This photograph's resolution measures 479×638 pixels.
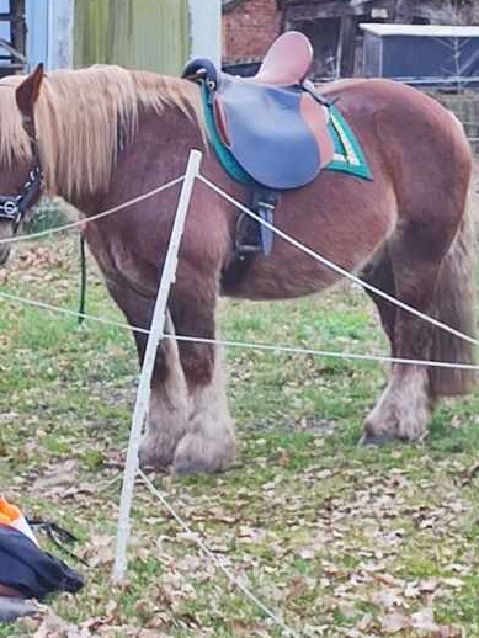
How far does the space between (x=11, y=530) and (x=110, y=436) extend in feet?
8.43

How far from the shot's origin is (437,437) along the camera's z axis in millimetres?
7013

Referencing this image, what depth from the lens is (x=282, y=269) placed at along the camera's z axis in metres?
6.54

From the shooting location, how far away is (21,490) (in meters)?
6.14

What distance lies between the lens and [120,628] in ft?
14.1

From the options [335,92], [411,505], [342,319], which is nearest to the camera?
[411,505]

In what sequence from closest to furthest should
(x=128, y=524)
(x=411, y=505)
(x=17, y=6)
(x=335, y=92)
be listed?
(x=128, y=524)
(x=411, y=505)
(x=335, y=92)
(x=17, y=6)

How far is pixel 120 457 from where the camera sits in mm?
6716

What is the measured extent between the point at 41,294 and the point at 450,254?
14.9 ft

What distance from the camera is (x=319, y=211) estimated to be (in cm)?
659

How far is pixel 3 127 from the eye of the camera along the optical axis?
5811mm

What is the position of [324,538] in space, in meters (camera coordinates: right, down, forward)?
(0.32, 0.83, 5.44)

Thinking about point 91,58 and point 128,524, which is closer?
point 128,524

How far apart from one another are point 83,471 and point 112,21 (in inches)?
455

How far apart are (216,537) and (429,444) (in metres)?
1.80

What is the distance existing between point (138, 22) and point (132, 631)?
13.5m

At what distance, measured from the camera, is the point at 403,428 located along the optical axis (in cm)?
685

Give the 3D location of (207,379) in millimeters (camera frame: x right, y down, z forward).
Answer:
(-141, 268, 6280)

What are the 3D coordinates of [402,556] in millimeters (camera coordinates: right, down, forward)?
(592, 863, 5220)

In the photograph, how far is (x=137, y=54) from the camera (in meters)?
17.1

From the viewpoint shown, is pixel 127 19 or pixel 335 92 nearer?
pixel 335 92

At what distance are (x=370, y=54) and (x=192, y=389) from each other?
11.3m

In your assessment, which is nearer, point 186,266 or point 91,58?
point 186,266
